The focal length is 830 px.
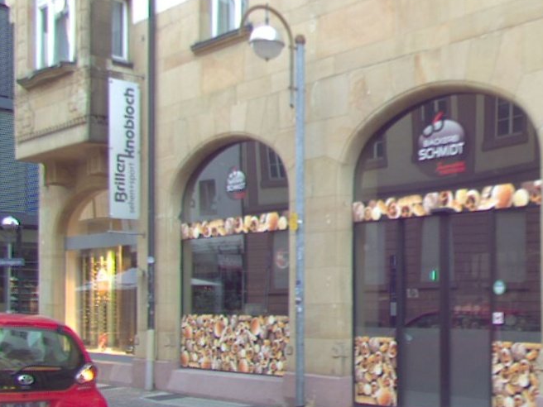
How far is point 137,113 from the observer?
47.3 ft

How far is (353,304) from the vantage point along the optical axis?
10.2 meters

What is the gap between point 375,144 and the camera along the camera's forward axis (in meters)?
10.7

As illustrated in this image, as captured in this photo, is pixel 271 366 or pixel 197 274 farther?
pixel 197 274

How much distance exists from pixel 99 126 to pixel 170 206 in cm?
183

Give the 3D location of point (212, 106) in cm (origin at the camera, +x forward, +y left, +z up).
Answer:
(1270, 79, 135)

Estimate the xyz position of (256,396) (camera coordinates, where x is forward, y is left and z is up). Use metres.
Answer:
(11.35, 0.20, -2.55)

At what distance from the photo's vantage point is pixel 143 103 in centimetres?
1442

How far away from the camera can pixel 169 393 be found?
13087 millimetres

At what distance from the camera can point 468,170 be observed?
357 inches

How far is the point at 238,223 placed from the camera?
40.3 ft

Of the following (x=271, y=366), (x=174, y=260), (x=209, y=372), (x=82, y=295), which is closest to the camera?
(x=271, y=366)

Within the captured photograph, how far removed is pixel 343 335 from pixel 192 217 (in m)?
4.48

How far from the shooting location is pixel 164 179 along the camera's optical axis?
45.0 ft

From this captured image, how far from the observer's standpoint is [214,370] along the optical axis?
41.4 ft

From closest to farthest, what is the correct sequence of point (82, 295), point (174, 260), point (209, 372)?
point (209, 372)
point (174, 260)
point (82, 295)

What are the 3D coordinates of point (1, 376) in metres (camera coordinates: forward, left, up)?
(9.27, 2.71, -1.77)

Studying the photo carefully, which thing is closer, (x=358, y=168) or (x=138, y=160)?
(x=358, y=168)

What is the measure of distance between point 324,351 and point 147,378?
418 cm

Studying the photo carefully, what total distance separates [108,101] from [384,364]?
6.73 meters

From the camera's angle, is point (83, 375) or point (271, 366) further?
point (271, 366)

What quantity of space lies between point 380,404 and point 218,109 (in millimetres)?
5049

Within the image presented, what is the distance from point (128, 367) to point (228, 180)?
3948 mm
